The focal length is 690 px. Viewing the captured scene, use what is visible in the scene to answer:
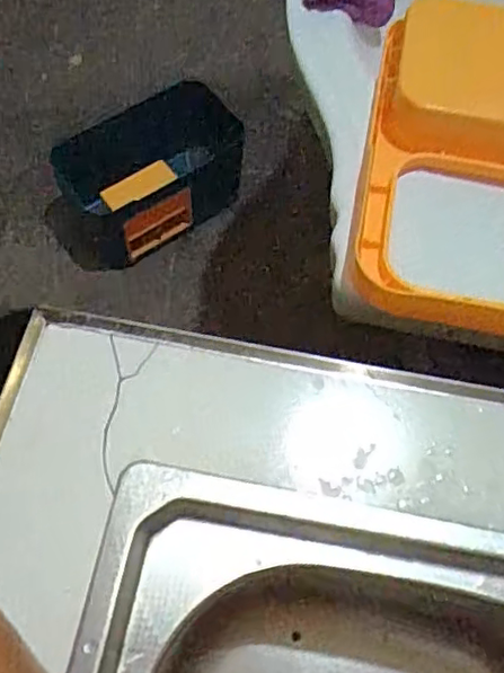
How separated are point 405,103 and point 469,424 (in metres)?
0.284

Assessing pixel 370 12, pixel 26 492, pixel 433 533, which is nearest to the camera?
pixel 433 533

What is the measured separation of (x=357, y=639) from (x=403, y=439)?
0.205m

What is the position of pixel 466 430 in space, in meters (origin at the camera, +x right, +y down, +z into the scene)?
(0.155, 0.067, 0.503)

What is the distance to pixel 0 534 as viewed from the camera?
52.2 centimetres

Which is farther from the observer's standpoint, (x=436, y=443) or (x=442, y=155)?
(x=442, y=155)

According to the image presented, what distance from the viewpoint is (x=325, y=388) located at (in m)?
0.512

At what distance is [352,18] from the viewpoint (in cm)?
70.4

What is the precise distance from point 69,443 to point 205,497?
4.69 inches

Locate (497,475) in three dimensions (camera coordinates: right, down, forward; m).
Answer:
(0.171, 0.096, 0.487)

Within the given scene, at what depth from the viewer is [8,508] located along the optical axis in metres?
0.524

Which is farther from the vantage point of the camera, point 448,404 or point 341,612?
point 341,612

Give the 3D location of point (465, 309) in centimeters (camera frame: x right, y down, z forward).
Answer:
(16.5, -2.1, 53.0)

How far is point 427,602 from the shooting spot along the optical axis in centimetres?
58.2

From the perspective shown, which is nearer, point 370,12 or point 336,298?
point 336,298

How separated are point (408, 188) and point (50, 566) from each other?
0.422 m

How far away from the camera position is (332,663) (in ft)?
1.976

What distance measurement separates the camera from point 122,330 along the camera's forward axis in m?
0.530

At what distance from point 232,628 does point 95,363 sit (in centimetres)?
25.3

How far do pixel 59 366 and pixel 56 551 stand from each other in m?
0.132

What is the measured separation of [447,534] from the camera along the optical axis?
47.0cm

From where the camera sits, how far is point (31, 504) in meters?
0.526

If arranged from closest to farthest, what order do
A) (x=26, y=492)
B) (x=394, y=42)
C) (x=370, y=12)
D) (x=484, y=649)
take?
(x=26, y=492), (x=484, y=649), (x=394, y=42), (x=370, y=12)
